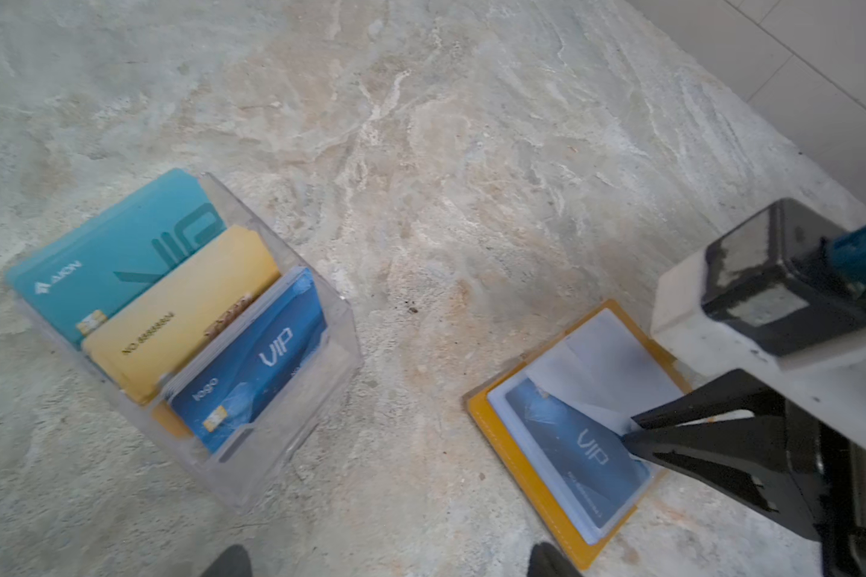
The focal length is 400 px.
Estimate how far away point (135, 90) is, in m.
0.323
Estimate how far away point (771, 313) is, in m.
0.116
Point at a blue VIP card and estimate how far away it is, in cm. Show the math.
Position in the image: (233, 388)
Opposite edges: (191, 429), (320, 305)
Size in the image = sqrt((320 - 191)^2 + (429 - 305)^2) = 179 px
True size: about 8.5 cm
Depth = focal length * true size / size in the image = 400 * 8.5 / 179 = 19.0 cm
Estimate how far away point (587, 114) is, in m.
0.447
